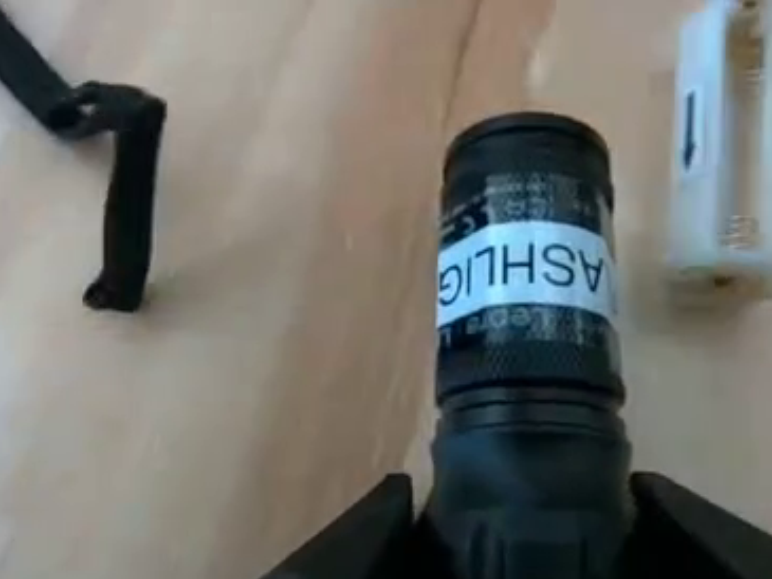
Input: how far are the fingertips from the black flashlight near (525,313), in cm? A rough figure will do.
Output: 4cm.
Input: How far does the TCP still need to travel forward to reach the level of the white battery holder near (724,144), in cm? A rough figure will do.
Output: 4cm.
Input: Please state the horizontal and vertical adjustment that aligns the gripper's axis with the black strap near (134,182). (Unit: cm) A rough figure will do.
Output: 7cm to the left / 5cm up.
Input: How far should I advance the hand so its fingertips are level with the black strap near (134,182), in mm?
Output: 29mm.
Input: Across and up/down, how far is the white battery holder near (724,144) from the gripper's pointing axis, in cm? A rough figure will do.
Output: 4cm to the right / 5cm up.
